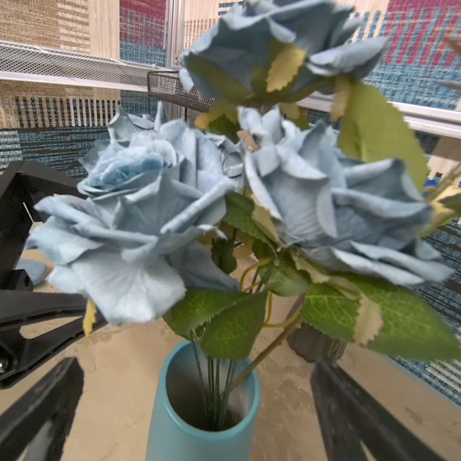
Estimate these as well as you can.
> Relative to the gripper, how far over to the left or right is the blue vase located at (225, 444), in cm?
1.7 cm to the right
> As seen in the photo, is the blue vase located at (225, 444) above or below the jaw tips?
below
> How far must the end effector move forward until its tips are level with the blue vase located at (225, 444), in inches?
1.1 in
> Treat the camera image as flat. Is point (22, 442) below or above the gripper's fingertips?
below
